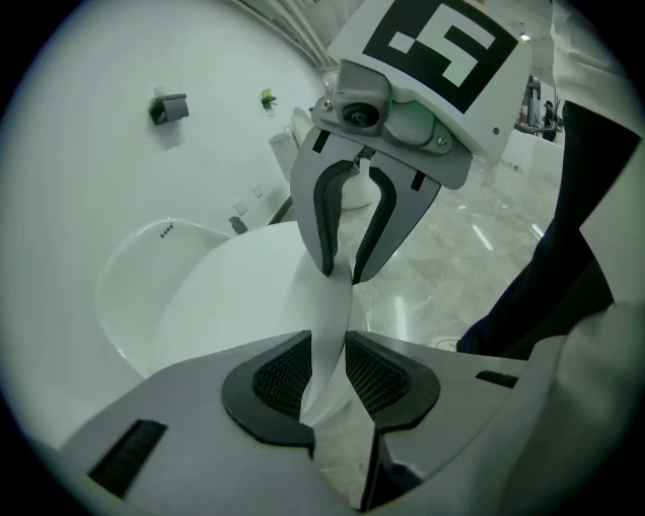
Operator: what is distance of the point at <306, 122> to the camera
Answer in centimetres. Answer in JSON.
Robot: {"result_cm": 96.8}
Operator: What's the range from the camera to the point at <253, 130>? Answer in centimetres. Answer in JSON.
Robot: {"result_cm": 100.0}
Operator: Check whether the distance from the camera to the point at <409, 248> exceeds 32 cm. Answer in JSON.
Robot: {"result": true}
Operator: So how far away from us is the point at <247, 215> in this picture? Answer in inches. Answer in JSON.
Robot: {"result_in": 40.0}
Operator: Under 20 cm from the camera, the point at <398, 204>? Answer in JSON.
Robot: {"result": true}
